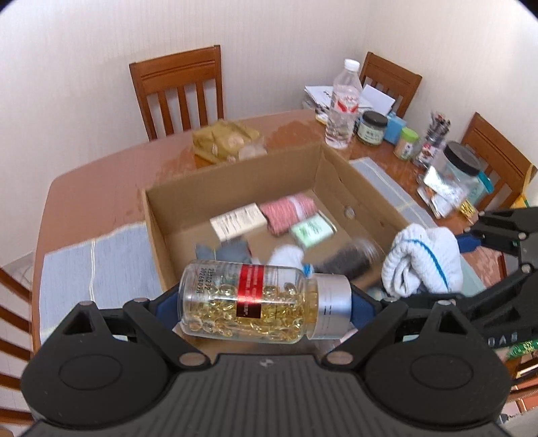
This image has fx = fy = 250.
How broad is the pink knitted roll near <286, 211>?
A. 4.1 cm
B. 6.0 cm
A.
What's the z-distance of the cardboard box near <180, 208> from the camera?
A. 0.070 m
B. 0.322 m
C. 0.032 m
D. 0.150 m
B.
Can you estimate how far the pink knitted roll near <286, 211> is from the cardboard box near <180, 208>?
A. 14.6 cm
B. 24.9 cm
A.
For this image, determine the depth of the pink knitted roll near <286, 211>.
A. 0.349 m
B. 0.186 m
A.
